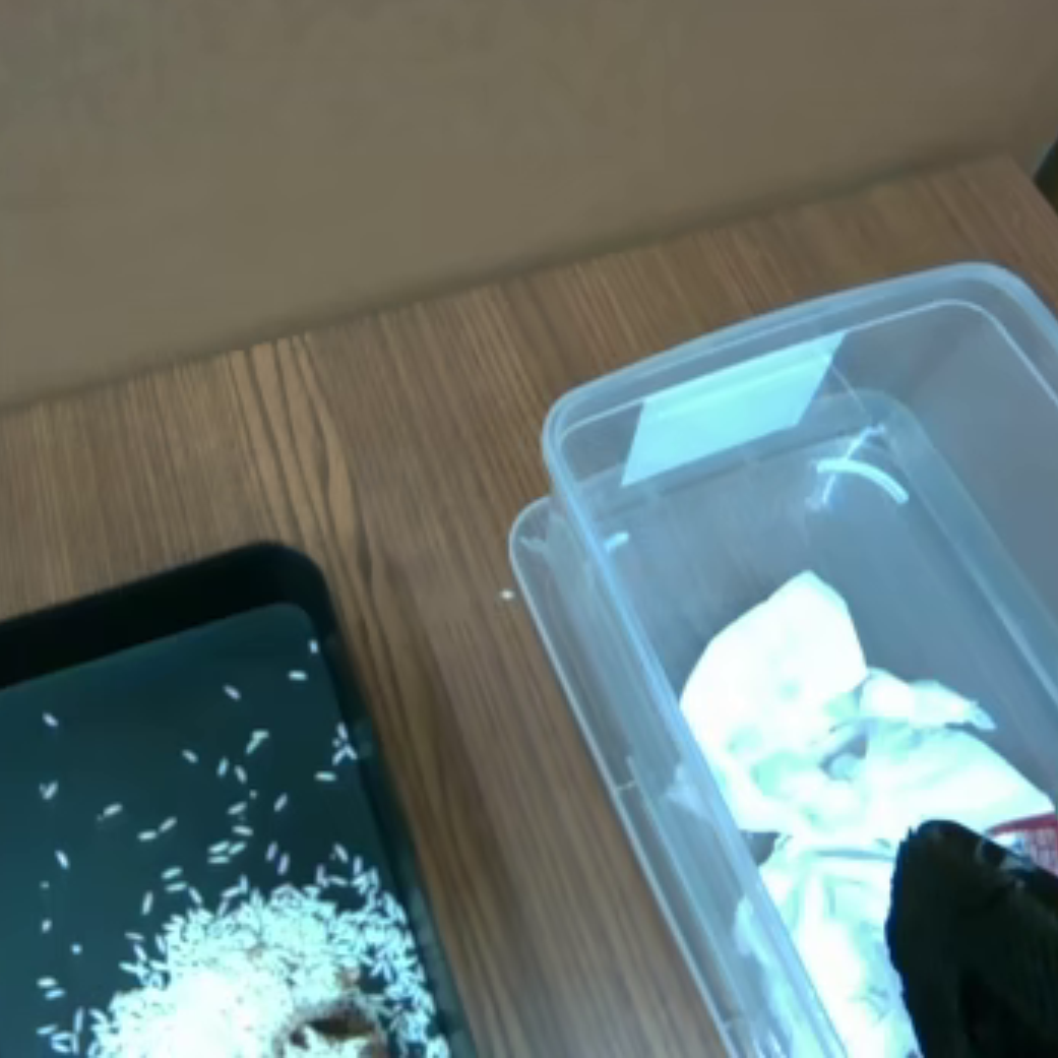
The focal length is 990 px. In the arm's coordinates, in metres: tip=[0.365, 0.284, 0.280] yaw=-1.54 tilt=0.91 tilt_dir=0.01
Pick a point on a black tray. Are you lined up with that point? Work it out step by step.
Black tray: at (65, 696)
Going straight down, the gripper lands at: (402, 954)
Gap right in the picture ≈ -0.136 m
Gap up in the picture ≈ 0.093 m
Picture right, in the arm's axes = (cos(yaw), sin(yaw)) = (cos(-1.54), sin(-1.54)) = (0.031, -1.000)
Picture up, in the arm's axes = (-sin(yaw), cos(yaw)) = (1.000, 0.031)
Move = gap right * picture right + gap up * picture up = -0.136 * (0.031, -1.000) + 0.093 * (1.000, 0.031) = (0.089, 0.139) m
Goal = tip + move = (0.365, 0.284) + (0.089, 0.139) = (0.454, 0.423) m
Distance to move = sqrt(0.089^2 + 0.139^2) = 0.165 m
Lined up (within 0.02 m)? 0.165 >= 0.02, so no
